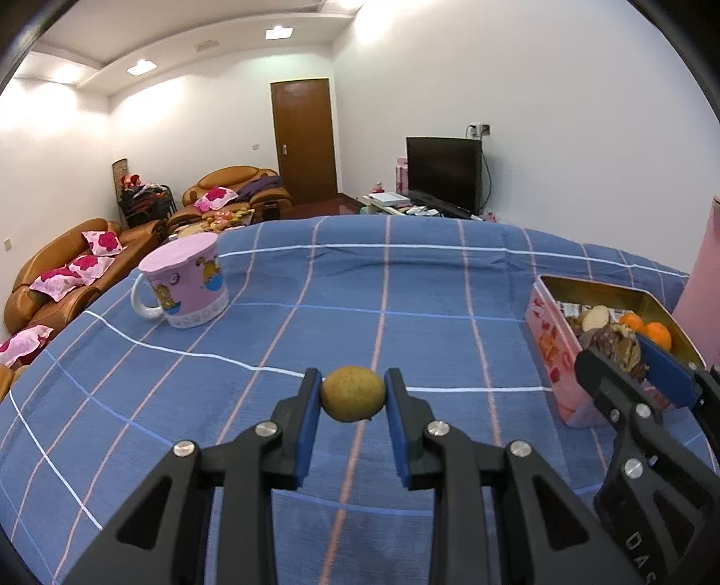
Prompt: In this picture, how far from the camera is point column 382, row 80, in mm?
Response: Close to 2042 mm.

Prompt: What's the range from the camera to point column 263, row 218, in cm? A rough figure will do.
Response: I'd say 296 cm.

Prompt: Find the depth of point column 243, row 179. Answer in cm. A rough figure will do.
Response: 321 cm from the camera.

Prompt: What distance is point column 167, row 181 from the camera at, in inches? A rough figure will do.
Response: I'd say 122 in.

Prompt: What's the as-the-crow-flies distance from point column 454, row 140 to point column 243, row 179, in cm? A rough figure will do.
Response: Looks like 290 cm.

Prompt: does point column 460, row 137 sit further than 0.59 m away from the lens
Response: Yes

